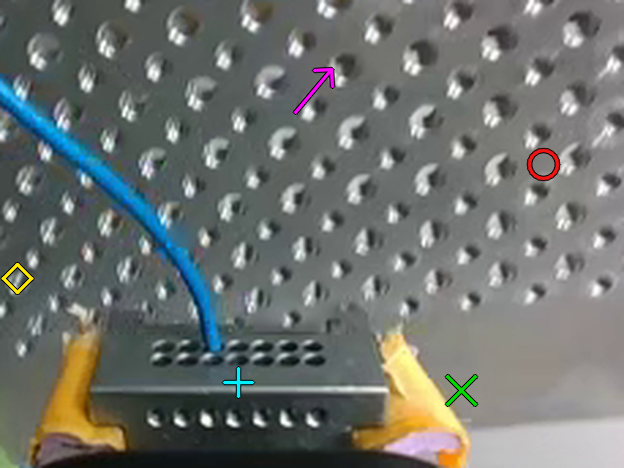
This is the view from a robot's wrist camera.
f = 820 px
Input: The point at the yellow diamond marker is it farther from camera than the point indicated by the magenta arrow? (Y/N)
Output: Y
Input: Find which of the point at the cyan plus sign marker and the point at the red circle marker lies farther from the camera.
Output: It's the point at the red circle marker.
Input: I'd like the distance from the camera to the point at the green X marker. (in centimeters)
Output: I'd say 31.1cm.
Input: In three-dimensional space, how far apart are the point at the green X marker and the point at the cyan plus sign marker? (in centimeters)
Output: About 20.3cm.
